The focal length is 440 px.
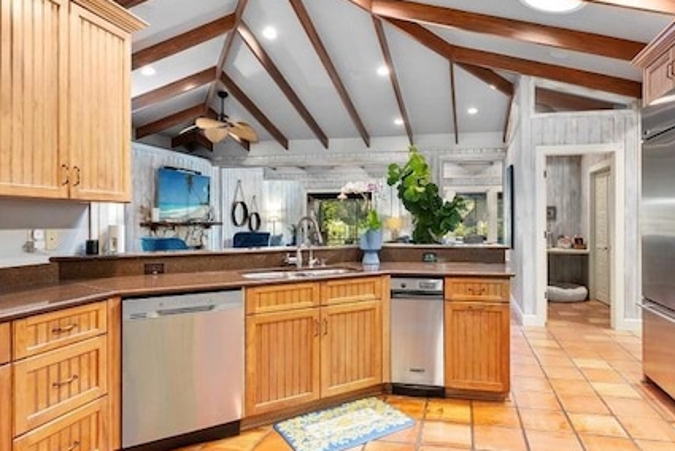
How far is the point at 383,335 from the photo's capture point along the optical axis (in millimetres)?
3067

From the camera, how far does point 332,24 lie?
220 inches

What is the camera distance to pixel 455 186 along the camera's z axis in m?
8.42

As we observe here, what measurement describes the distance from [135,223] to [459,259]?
20.0 feet

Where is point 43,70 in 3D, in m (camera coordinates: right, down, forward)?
(-1.41, -0.75, 2.29)

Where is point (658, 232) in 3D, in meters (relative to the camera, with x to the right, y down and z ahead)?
(2.17, 0.05, 2.79)

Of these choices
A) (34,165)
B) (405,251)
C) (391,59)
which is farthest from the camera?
(391,59)

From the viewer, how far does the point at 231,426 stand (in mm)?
2639

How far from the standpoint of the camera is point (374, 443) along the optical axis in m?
2.47

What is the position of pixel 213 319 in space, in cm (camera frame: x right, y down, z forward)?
(-67, 52, 253)

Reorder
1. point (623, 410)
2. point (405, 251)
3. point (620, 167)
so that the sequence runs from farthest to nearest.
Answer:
point (620, 167)
point (405, 251)
point (623, 410)

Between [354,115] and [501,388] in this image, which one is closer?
[501,388]

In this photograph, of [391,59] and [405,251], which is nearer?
[405,251]

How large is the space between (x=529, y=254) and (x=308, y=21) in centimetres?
384

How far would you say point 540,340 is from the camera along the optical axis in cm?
437

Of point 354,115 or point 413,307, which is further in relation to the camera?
point 354,115

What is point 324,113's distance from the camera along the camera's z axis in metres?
8.10

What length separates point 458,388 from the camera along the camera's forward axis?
9.84 ft

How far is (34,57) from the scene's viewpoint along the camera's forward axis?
224 centimetres

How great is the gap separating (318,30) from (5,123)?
4.36 metres

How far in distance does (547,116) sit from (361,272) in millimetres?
3330

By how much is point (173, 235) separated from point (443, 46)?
5886mm

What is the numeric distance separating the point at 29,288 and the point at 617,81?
17.7 feet
